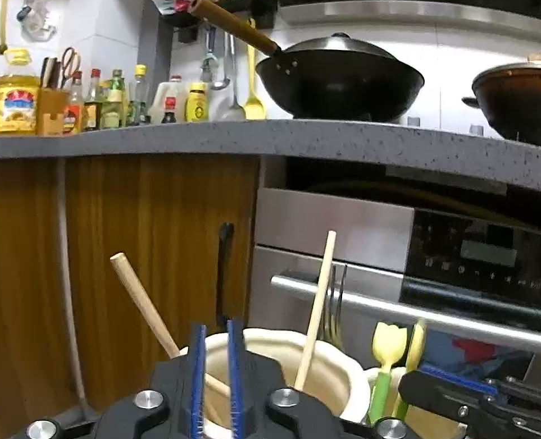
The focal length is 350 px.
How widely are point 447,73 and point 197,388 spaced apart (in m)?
0.976

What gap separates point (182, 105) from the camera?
1070 mm

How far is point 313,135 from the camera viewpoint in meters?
0.376

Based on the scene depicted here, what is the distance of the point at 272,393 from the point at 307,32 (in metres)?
1.084

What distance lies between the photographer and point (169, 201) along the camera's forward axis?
0.515m

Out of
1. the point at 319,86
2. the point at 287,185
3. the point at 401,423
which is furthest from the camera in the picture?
the point at 319,86

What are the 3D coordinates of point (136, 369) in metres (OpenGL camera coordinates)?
(-0.262, -0.298, -0.605)

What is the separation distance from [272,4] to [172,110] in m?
0.467

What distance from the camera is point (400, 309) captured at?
33.5 cm

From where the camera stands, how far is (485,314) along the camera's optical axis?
1.088 feet

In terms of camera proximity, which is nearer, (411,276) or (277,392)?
(277,392)

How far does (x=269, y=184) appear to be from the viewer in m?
0.477

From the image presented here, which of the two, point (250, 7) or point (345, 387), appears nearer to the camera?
point (345, 387)

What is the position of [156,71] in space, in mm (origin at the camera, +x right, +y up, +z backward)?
(-393, 548, -1126)

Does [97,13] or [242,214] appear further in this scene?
[97,13]

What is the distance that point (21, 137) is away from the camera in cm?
52.0

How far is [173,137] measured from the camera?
18.22 inches

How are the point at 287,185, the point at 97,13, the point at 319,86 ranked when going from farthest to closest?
the point at 97,13, the point at 319,86, the point at 287,185

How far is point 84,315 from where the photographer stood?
2.196ft

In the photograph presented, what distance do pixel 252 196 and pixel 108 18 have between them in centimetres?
101.6

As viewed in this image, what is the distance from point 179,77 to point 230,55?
0.220m

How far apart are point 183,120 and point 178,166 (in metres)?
0.644

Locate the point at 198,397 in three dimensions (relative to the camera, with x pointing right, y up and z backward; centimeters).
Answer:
(-1.7, -4.4, -7.6)
